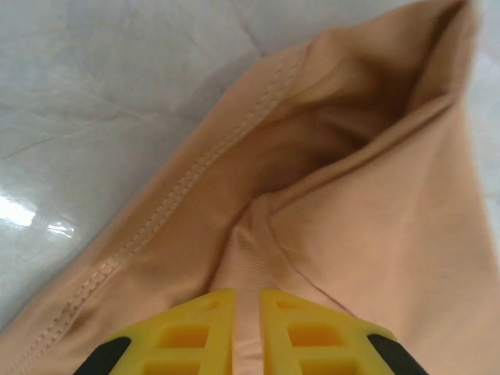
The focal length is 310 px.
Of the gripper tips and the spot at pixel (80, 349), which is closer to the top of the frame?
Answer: the gripper tips
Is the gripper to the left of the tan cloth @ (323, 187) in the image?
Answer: yes
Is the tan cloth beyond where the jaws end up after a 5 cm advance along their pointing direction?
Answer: no
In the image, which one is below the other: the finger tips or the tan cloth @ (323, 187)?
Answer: the finger tips
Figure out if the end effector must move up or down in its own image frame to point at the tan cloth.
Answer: up
